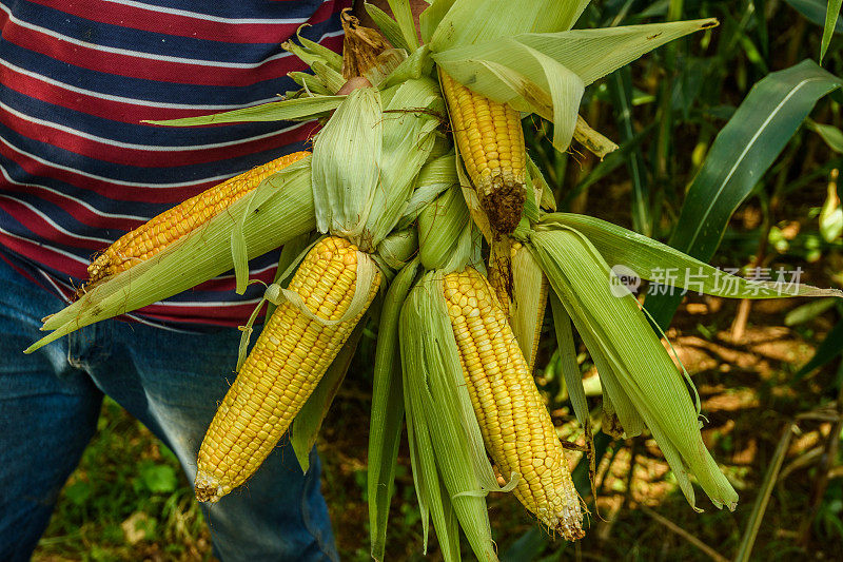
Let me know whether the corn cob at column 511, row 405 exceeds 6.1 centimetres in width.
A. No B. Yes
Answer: A
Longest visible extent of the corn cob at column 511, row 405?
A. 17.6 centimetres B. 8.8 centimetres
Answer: A
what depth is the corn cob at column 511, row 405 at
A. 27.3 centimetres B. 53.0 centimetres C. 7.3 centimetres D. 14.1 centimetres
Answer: B
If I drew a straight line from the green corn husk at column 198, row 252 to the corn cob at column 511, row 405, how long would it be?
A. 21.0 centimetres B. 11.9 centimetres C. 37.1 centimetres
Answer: A
